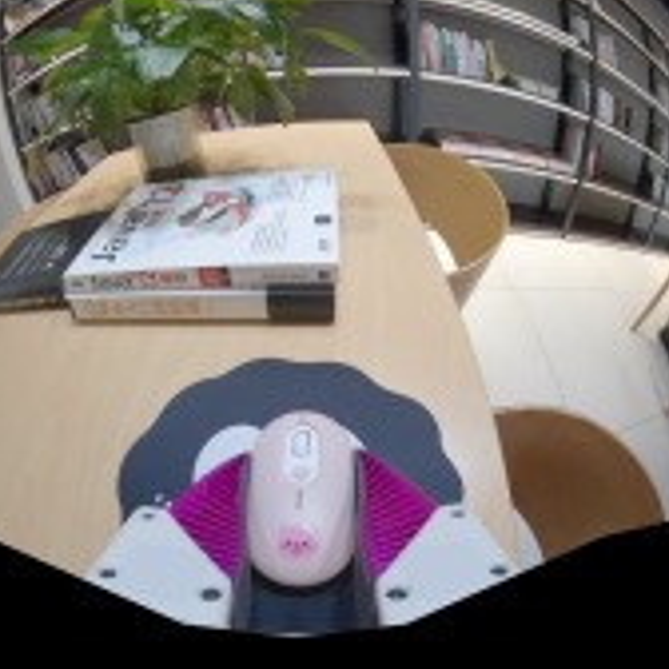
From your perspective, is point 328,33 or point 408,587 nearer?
point 408,587

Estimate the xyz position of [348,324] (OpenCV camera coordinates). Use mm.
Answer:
(12, -8, 288)

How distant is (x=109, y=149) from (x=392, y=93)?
171.6 centimetres

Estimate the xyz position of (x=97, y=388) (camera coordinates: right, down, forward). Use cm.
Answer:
(-19.4, 4.7, 23.8)

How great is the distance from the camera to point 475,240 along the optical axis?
1.841ft

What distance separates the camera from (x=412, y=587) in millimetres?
68

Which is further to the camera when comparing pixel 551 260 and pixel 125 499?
pixel 551 260

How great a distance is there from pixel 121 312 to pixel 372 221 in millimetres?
295

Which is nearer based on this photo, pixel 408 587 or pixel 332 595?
pixel 408 587

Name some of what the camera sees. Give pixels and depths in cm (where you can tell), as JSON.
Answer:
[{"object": "light wooden chair", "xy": [459, 213], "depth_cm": 61.1}, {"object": "dark book", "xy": [29, 268], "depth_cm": 30.9}, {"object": "dark round mouse mat", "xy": [224, 404], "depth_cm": 23.3}, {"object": "wooden table", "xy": [49, 396], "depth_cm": 22.7}, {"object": "leafy potted plant", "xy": [177, 57], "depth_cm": 21.5}, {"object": "white mouse", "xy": [292, 499]}]

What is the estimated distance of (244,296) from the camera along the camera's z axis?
272mm

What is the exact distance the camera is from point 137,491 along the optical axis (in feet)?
0.60

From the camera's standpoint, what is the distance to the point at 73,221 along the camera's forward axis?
1.259 feet

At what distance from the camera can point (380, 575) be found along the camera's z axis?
74 millimetres

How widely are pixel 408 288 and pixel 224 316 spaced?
0.549ft

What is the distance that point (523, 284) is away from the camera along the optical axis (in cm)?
152.0

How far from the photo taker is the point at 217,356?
26.5 centimetres

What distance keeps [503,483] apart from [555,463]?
0.14 m
